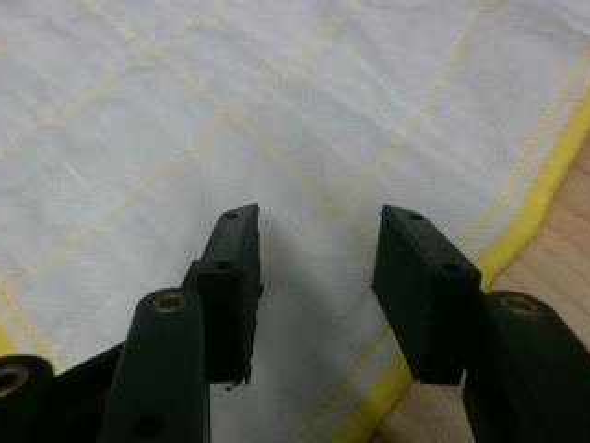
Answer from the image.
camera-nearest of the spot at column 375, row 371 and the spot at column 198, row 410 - the spot at column 198, row 410
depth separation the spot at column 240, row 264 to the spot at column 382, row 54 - 3 inches
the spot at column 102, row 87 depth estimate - 6 inches
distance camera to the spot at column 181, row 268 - 4 inches
